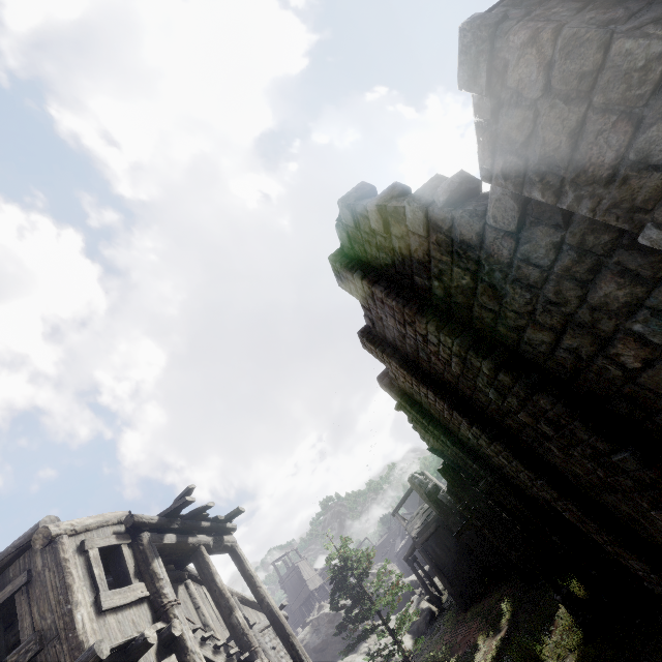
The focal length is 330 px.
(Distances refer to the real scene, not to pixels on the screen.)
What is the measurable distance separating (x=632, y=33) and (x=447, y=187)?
268 centimetres

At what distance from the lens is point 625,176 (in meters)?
2.46

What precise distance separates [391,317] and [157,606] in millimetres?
8469

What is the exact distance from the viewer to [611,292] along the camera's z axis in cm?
369

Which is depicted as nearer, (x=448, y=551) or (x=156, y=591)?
(x=156, y=591)

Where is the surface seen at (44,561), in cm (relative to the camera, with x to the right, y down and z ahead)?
(-555, 447, 642)

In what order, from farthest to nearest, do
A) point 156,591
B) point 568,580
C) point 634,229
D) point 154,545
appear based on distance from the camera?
point 568,580
point 154,545
point 156,591
point 634,229

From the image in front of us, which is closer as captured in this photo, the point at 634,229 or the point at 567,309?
the point at 634,229

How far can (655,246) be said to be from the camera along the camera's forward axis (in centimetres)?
262

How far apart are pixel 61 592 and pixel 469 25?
32.4ft

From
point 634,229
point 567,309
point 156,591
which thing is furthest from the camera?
point 156,591

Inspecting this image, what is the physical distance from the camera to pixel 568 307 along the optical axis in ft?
14.2

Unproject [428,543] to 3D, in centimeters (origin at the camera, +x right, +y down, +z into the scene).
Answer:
(779, 1694, 2638)

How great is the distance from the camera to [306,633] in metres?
31.0

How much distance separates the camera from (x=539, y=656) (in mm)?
12219

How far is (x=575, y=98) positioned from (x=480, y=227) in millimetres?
2162

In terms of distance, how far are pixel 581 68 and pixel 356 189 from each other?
5044 mm

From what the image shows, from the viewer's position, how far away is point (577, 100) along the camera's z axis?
2359 millimetres

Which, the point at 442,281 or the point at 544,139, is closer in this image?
the point at 544,139

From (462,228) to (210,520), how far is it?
39.1 ft

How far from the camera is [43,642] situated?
5.67 metres

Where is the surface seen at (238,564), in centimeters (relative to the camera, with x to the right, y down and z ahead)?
(-322, 810, 1150)

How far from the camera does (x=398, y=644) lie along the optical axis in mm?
18609
